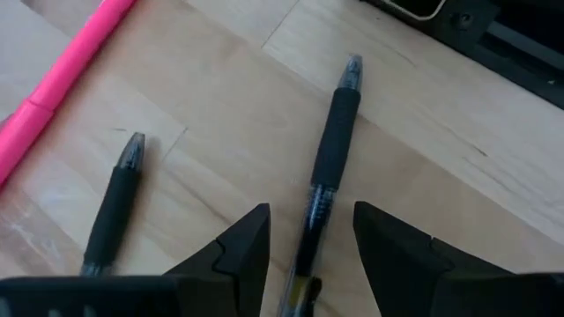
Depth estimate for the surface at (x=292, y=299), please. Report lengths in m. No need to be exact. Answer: 0.11
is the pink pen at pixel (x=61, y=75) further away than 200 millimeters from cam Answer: Nope
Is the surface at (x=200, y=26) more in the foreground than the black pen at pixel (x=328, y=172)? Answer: Nope
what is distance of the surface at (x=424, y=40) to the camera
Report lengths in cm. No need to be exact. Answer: 12
